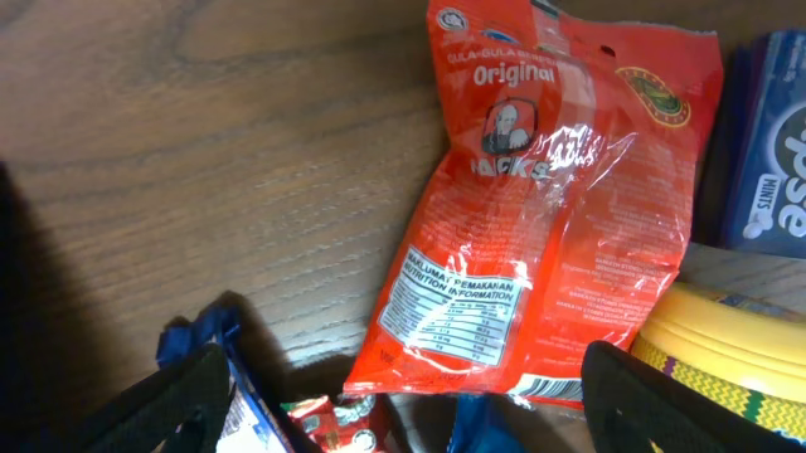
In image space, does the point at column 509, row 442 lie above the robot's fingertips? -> no
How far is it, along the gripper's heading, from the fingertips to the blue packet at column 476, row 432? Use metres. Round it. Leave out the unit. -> 0.04
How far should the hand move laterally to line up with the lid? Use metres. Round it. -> 0.10 to the right
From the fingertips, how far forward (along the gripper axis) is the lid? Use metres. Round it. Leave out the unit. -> 0.03
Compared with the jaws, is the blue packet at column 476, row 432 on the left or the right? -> right
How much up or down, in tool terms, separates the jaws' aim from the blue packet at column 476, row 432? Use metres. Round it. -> 0.07 down
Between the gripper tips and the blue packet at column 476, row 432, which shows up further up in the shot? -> the gripper tips
